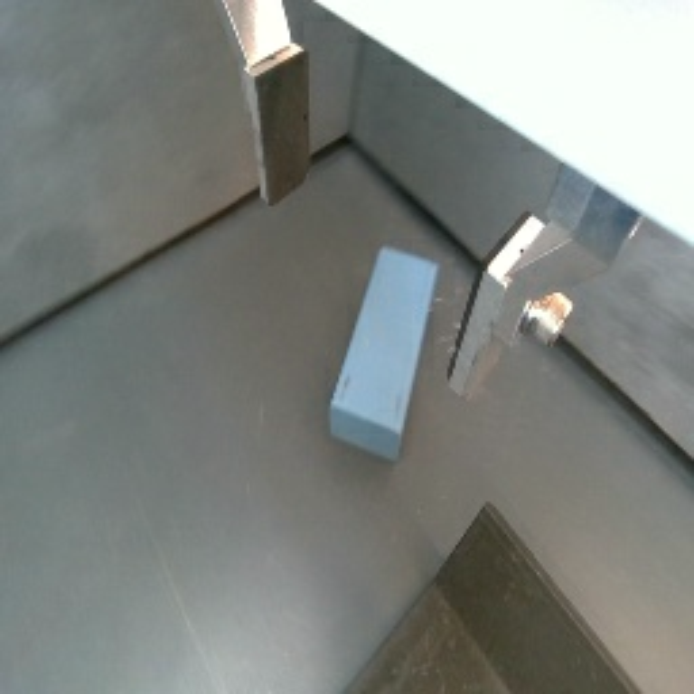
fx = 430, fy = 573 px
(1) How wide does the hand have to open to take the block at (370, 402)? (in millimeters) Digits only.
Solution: 38
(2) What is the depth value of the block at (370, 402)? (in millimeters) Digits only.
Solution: 229
